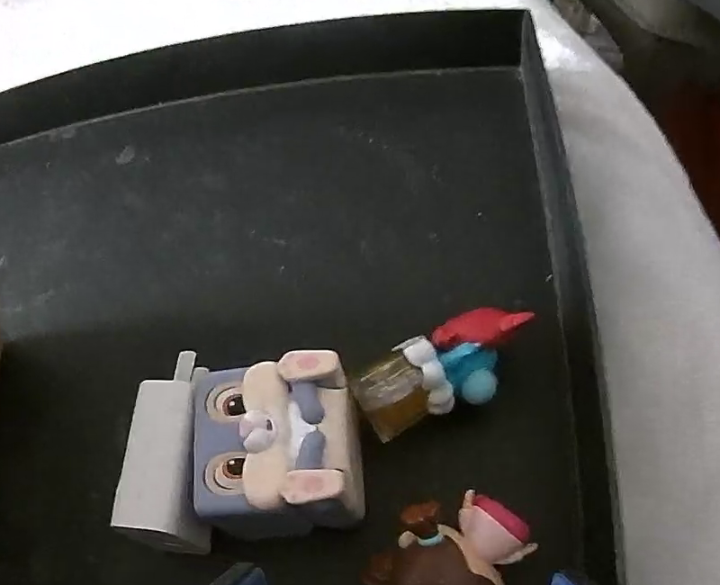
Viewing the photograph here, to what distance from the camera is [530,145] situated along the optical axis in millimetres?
196

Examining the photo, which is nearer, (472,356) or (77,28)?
(472,356)

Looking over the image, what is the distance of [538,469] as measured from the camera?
0.146 m

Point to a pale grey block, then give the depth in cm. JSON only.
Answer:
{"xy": [159, 454], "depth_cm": 13.7}

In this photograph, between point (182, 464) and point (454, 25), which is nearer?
point (182, 464)

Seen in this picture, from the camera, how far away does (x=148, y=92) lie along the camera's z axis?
0.789 ft

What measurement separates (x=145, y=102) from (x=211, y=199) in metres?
0.085

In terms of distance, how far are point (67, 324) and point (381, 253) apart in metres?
0.115

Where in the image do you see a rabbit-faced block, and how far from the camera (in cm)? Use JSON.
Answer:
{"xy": [281, 445], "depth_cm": 13.0}

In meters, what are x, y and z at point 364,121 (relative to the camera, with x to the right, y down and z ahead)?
(0.001, -0.067, 0.212)

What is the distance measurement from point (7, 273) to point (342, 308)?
14.9 cm

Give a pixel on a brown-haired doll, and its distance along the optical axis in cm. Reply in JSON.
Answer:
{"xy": [452, 580], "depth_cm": 12.4}

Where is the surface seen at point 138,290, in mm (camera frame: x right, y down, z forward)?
(-77, -3, 187)

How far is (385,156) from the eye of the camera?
20.1 centimetres

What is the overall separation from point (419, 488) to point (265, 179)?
4.81 inches

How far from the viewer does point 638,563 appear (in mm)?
124

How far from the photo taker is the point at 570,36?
0.234 metres

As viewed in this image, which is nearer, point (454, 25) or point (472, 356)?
point (472, 356)

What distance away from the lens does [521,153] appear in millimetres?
194

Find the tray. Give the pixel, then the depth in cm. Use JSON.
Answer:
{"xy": [209, 202], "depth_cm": 20.3}

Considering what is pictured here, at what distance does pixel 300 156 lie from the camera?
208 millimetres
